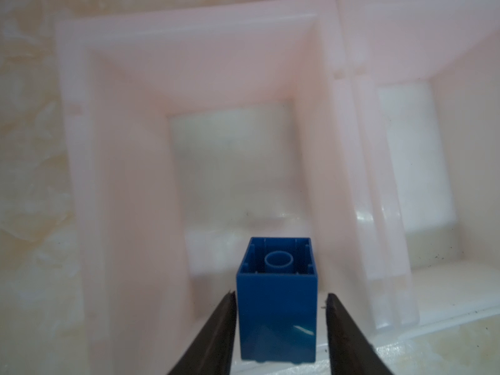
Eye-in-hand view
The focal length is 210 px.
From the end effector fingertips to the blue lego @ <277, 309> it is 0.2 inches.
